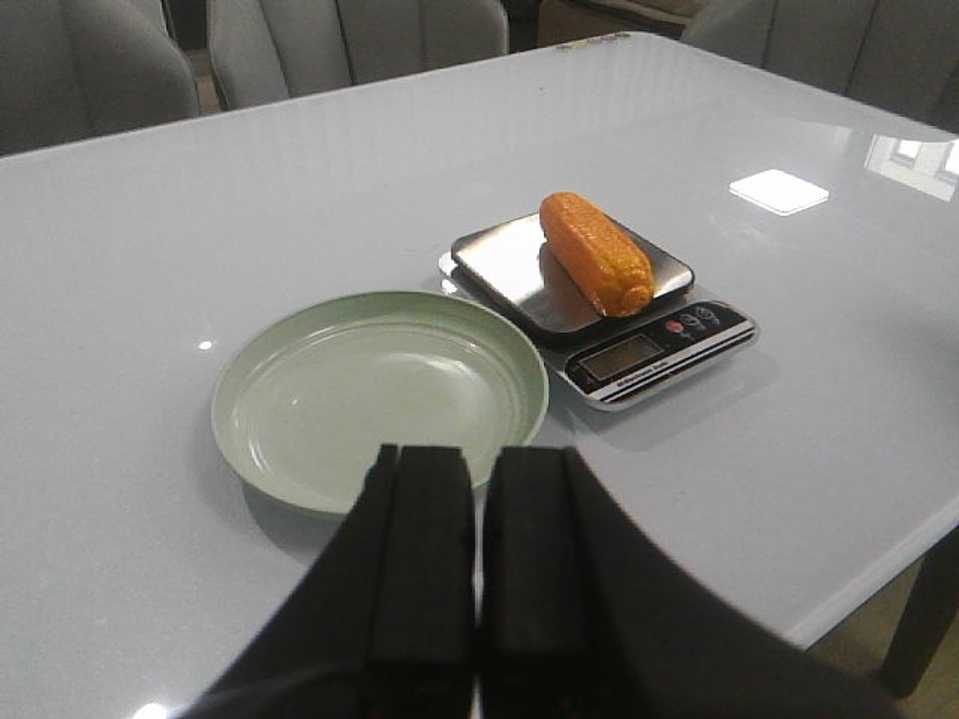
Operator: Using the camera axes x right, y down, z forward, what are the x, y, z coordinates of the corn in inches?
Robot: (3.2, -1.4, 18.0)
